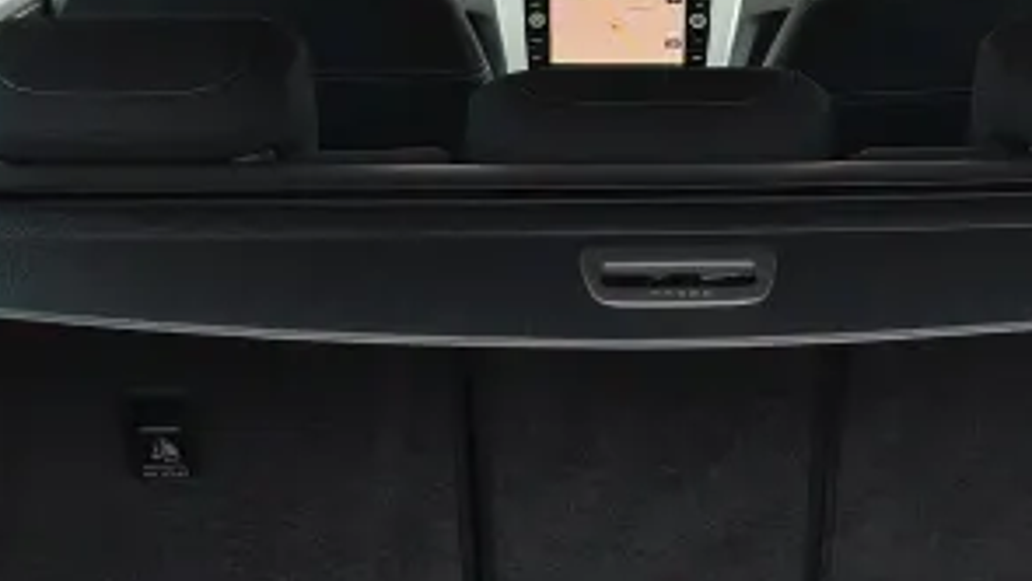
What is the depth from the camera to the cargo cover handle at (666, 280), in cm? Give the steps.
Opposite edges: (581, 279), (774, 282)
Physical size across the line of sight ≈ 12.0 cm
Apparent size = √((774 - 581)² + (282 - 279)²) = 193 px
Focal length ≈ 2840 px
Distance = focal length × physical size / apparent size = 2840 × 12.0 / 193 = 176.6 cm
